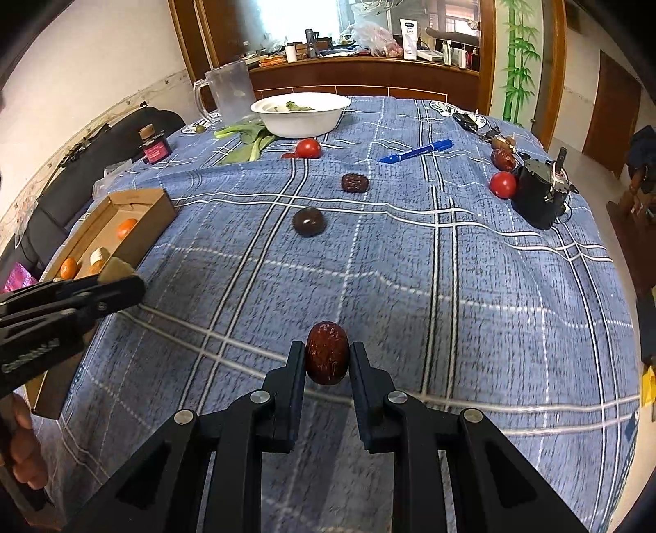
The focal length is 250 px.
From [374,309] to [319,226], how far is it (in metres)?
0.083

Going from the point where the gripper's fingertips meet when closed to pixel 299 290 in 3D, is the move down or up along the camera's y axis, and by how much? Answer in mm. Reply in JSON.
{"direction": "up", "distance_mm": 31}

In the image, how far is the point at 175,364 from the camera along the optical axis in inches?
6.07

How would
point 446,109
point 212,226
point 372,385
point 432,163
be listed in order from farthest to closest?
point 446,109
point 432,163
point 212,226
point 372,385

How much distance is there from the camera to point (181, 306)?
0.603 feet

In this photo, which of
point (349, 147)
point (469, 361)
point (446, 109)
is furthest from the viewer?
point (446, 109)

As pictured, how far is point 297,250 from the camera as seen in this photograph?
20.2 centimetres

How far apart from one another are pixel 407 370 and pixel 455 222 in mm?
135

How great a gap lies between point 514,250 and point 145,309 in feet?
1.088

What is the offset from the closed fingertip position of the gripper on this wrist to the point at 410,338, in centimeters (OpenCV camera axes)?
(5.2, -0.2, 1.8)

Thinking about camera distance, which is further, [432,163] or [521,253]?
[432,163]

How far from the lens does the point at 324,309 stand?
16.7cm

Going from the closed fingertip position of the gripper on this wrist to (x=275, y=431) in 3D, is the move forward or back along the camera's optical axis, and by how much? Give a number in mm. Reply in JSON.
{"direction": "back", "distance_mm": 62}

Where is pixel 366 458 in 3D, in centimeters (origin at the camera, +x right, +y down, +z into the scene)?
(2.3, 9.4, 10.9)

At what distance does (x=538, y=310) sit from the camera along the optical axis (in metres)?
0.136

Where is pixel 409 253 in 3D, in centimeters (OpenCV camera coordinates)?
(6.5, -2.3, 18.5)

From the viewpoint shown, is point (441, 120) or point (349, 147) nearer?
point (349, 147)

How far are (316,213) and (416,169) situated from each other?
141 mm

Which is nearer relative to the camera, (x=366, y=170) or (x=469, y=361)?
(x=469, y=361)

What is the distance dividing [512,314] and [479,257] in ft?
0.175

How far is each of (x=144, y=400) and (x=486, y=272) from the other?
0.277 metres

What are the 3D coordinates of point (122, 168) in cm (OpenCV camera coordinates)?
(-79.4, -45.1, 67.5)

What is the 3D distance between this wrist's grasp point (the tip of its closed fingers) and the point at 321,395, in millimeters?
28

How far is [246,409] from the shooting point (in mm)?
71

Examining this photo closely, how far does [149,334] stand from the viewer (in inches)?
6.73

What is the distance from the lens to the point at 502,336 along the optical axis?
134 mm

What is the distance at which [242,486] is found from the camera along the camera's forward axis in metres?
0.043
